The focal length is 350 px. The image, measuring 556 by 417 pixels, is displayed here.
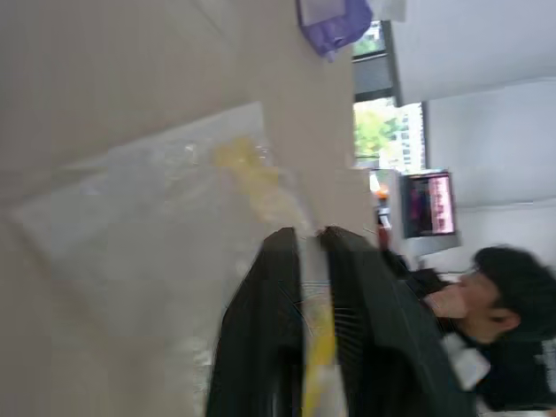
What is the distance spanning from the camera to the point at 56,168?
12.5 cm

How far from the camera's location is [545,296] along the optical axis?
912mm

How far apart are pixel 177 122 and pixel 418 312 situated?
0.16 meters

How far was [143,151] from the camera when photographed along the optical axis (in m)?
0.17

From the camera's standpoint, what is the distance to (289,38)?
37.7 centimetres

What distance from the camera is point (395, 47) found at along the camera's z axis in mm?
1056

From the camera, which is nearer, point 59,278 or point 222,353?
point 222,353

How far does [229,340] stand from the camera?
6.3 centimetres

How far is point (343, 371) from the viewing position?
6.8 cm

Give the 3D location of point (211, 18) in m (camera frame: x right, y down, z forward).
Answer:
(-0.045, -0.128, 0.233)

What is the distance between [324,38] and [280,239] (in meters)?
0.41

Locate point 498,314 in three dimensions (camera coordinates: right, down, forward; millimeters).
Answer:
(594, 287, 930)

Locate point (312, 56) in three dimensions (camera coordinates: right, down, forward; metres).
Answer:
(0.045, -0.196, 0.449)

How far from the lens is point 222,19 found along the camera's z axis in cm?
24.7

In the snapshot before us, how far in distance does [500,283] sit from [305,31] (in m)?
0.88

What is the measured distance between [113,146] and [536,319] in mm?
1110

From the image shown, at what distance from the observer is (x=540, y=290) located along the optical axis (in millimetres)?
919

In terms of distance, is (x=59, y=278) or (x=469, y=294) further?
(x=469, y=294)

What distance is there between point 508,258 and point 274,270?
1111mm

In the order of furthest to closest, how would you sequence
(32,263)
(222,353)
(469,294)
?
1. (469,294)
2. (32,263)
3. (222,353)

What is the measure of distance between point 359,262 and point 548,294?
111.6cm

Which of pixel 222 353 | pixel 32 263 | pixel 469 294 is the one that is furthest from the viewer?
pixel 469 294
